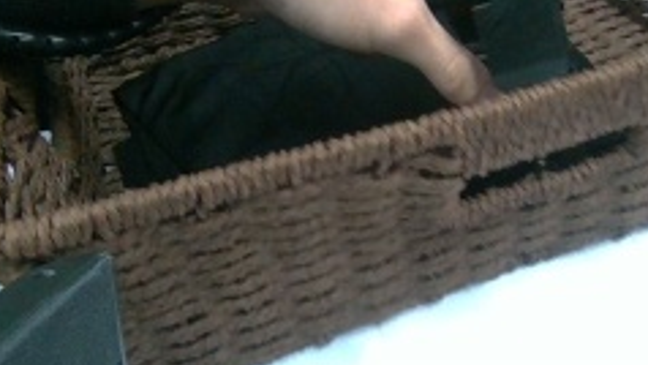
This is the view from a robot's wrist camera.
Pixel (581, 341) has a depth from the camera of 245 millimeters.
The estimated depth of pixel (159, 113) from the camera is 370 millimeters.
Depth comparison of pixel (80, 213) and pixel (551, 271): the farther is pixel (551, 271).
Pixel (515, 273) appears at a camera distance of 273 millimeters.
